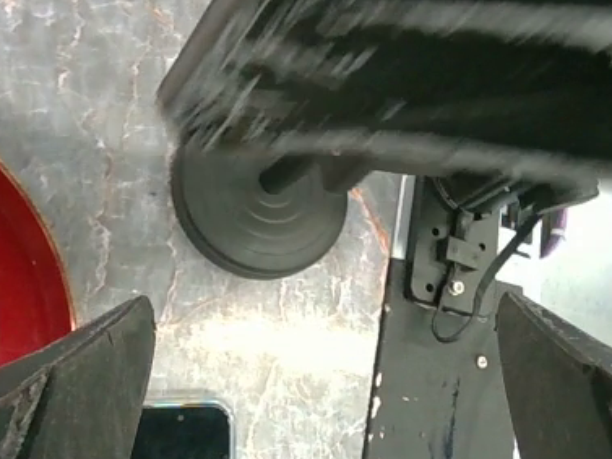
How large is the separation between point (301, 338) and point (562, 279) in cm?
22.5

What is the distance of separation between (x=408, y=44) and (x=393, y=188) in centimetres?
36.8

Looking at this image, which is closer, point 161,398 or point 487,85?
point 487,85

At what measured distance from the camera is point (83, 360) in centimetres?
10.9

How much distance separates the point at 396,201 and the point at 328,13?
1.220ft

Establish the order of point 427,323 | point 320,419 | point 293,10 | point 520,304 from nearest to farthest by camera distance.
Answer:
point 293,10 < point 520,304 < point 320,419 < point 427,323

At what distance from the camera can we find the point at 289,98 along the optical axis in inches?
3.48

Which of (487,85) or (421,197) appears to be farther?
(421,197)

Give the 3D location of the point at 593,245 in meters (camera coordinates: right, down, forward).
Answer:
(0.235, 0.013, 0.509)

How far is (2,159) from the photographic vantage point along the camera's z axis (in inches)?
13.68

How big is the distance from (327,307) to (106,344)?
29.1cm

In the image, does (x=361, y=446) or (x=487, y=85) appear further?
(x=361, y=446)

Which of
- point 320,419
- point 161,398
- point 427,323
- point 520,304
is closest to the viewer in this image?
point 520,304

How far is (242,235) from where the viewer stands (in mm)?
381

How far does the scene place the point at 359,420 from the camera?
39.6 cm

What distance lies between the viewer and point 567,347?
0.347ft

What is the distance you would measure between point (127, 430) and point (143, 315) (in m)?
0.025

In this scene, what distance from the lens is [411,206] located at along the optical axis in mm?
446

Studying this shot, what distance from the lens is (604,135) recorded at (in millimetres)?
79

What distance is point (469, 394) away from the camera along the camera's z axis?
42.8cm

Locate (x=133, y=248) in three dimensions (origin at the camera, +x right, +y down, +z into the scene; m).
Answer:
(-0.097, 0.011, 0.365)

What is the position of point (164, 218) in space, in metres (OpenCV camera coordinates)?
(-0.082, -0.007, 0.376)

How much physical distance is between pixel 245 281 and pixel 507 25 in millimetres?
324
